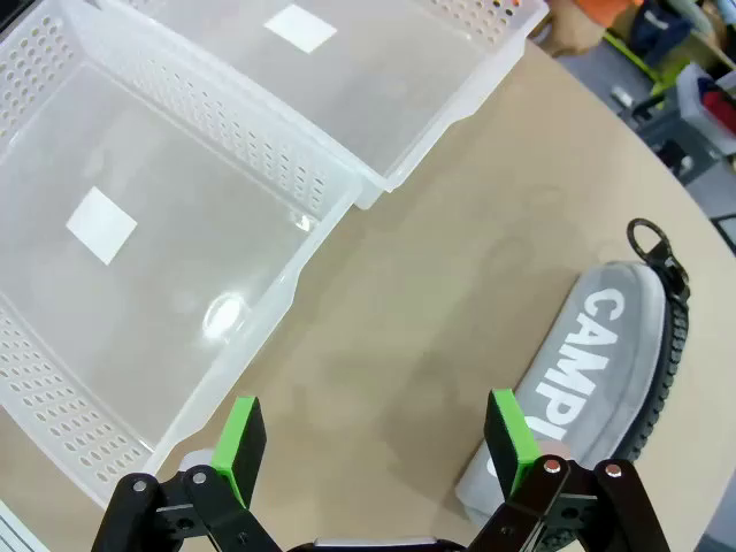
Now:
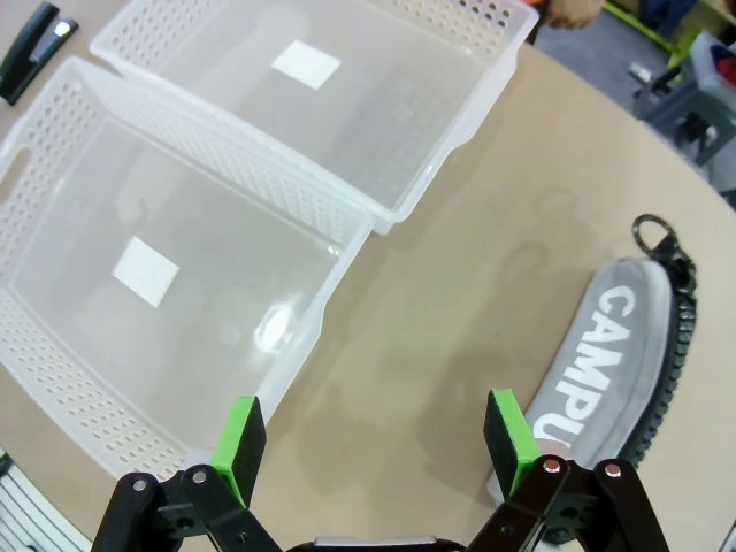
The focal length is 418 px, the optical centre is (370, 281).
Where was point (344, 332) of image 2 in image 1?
[312, 312]
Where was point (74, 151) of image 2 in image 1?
[44, 92]
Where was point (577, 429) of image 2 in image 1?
[560, 435]
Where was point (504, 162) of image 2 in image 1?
[496, 151]
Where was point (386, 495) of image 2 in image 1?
[346, 495]
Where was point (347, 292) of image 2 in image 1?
[319, 268]
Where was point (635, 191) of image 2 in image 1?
[624, 198]
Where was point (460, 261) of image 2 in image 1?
[443, 247]
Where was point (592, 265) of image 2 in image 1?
[578, 266]
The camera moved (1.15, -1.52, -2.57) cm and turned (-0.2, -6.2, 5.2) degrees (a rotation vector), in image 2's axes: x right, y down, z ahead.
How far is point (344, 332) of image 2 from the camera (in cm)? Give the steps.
Same point in image 1: (312, 312)
Lens distortion: small
With the camera's turn undone = (312, 312) rotated by (0.2, 6.2, -5.2) degrees = (360, 313)
Shift in y = 313 − 332 = -19 px
Pixels from centre = 313 − 281 = 32 px
Depth = (focal length × move down − pixels from centre × move ahead) ÷ shift = (418 × (-1.52) − 32 × (-2.57)) ÷ (-19) = (-635.36 − (-82.24)) ÷ (-19) = -553.12 ÷ (-19) = 29.1 cm
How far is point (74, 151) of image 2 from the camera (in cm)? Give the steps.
Same point in image 1: (44, 92)
Lens distortion: too large to triangulate
Depth ≈ 29.0 cm
